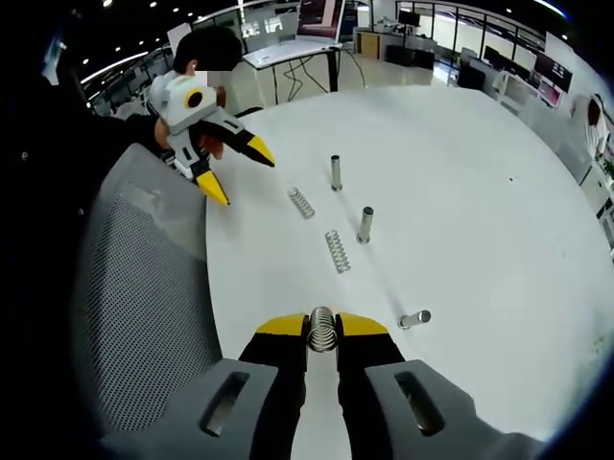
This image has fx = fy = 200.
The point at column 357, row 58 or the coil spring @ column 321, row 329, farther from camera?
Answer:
The point at column 357, row 58
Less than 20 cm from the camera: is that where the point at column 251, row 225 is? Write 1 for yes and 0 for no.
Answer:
0
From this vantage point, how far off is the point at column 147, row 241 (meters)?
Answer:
0.204 m
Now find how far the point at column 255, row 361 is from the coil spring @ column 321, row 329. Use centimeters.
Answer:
5.3 cm
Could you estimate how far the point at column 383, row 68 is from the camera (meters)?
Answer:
2.965 m
